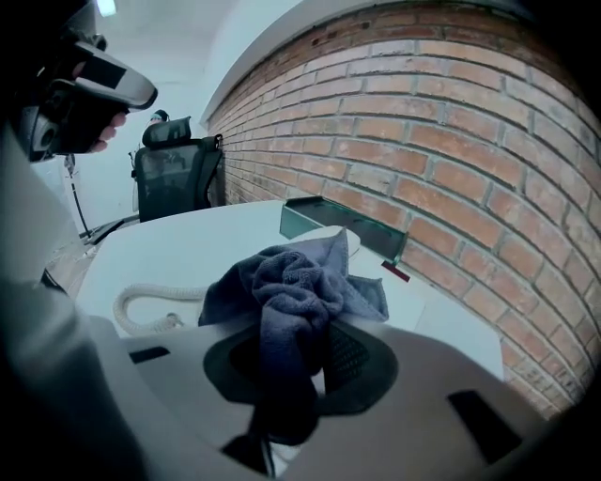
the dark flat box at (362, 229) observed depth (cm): 26.1
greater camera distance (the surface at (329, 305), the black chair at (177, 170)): black chair at (177, 170)
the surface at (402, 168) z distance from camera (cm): 24.1
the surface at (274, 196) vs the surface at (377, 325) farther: surface at (274, 196)
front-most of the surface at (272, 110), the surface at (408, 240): surface at (408, 240)
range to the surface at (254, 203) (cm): 50.9
